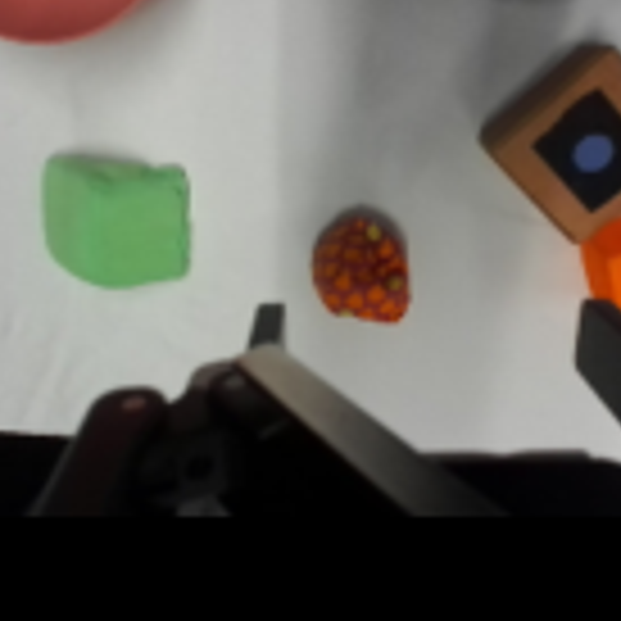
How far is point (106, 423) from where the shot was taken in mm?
99

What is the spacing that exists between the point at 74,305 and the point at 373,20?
0.31 m

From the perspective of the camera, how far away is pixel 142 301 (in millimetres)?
435

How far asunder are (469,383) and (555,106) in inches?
8.87

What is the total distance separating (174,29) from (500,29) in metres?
0.21

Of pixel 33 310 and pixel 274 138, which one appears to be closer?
pixel 274 138

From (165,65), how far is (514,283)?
29.0 cm

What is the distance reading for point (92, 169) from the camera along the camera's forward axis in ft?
1.17

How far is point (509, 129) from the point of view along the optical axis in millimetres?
322

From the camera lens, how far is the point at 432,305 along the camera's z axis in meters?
0.42

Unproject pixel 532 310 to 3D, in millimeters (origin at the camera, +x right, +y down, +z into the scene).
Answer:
(167, 0, 411)

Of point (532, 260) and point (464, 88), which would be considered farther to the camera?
point (532, 260)

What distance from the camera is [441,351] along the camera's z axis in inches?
17.07

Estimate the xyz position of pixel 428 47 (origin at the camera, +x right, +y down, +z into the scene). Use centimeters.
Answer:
(7.5, -16.8, 33.0)

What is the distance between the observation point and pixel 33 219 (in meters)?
0.41

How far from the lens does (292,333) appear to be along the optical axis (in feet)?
1.43

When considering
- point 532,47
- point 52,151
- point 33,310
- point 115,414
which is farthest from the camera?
point 33,310

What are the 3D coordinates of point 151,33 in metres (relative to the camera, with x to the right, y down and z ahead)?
(-0.104, -0.181, 0.341)

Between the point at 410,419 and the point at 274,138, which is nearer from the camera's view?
the point at 274,138

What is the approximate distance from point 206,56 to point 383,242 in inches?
6.70

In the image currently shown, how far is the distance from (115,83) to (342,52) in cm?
15.5

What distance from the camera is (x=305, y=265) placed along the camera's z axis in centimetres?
40.8

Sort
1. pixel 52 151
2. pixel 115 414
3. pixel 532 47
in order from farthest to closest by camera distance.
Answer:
1. pixel 52 151
2. pixel 532 47
3. pixel 115 414
